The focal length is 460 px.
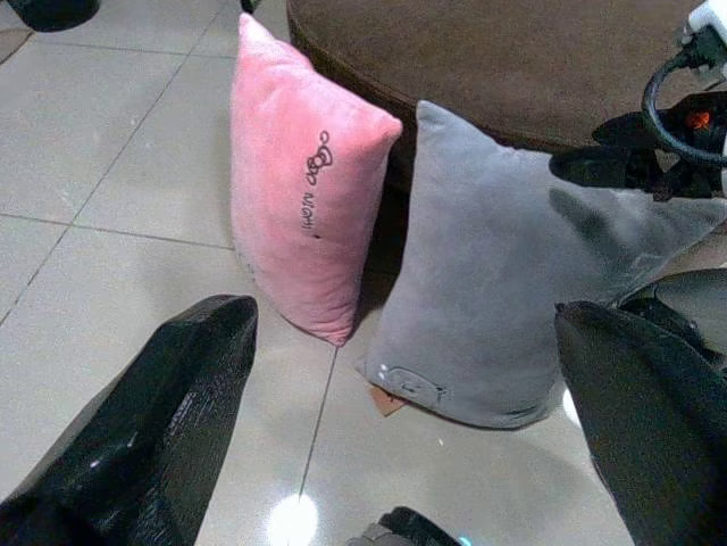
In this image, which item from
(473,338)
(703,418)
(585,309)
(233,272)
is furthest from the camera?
(233,272)

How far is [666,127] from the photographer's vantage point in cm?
25.0

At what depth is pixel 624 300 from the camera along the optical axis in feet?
1.389

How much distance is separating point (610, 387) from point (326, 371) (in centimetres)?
62.3

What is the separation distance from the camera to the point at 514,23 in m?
0.454

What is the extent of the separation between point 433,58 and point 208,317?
0.450m

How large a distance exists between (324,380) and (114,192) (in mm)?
561

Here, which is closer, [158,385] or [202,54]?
[158,385]

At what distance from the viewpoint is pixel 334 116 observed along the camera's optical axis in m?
0.463

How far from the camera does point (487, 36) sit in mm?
452

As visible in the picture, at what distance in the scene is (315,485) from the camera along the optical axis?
60.7 centimetres

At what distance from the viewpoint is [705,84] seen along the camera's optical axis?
24.7 cm

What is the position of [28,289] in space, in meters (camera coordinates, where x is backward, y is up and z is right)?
(-0.771, -0.024, -0.572)

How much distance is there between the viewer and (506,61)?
17.41 inches

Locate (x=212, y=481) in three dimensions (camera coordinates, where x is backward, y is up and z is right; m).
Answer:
(-0.080, -0.036, -0.027)

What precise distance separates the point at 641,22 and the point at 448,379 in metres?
0.421

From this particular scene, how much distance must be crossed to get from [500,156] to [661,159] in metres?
0.132

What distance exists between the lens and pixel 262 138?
1.687ft

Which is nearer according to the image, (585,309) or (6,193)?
(585,309)

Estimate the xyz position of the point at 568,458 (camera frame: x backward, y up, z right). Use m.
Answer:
(-0.610, -0.245, 0.268)

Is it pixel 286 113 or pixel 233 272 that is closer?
pixel 286 113

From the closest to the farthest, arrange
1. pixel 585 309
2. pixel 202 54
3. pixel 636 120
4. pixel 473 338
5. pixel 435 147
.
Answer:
pixel 585 309
pixel 636 120
pixel 435 147
pixel 473 338
pixel 202 54

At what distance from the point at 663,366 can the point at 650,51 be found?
0.475m
